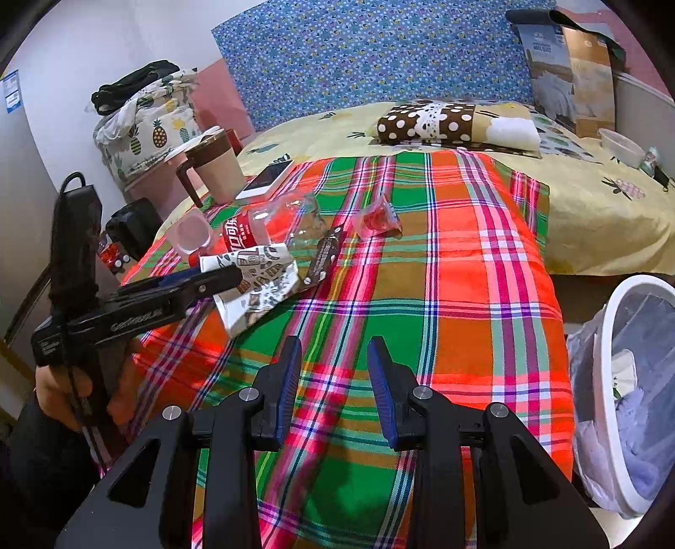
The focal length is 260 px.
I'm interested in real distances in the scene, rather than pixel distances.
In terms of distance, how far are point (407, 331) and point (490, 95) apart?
4.683 feet

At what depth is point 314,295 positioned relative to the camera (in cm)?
22.8

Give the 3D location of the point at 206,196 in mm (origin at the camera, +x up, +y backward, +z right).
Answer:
(192, -524, -283)

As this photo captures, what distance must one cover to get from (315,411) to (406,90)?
1.43 metres

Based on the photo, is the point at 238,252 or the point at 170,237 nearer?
the point at 238,252

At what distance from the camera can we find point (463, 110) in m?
0.53

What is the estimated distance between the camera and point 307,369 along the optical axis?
7.01 inches

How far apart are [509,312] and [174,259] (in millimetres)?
432

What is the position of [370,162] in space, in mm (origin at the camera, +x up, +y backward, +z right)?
(180, -364, 61)

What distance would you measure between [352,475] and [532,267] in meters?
0.21

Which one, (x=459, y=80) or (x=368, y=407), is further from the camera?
(x=459, y=80)

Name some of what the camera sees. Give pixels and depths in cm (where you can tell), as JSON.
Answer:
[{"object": "white trash bin", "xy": [608, 380]}, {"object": "bed", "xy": [591, 203]}, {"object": "small clear jelly cup", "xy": [378, 220]}, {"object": "dark snack wrapper", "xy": [323, 258], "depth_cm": 24.7}]

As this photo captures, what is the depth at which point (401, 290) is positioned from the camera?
201 millimetres

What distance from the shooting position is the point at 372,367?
4.21 inches

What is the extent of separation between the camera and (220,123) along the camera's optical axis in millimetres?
1343

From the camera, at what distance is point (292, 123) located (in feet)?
4.02

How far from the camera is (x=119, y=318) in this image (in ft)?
0.36

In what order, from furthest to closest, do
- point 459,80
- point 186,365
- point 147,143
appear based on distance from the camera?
point 459,80 → point 147,143 → point 186,365
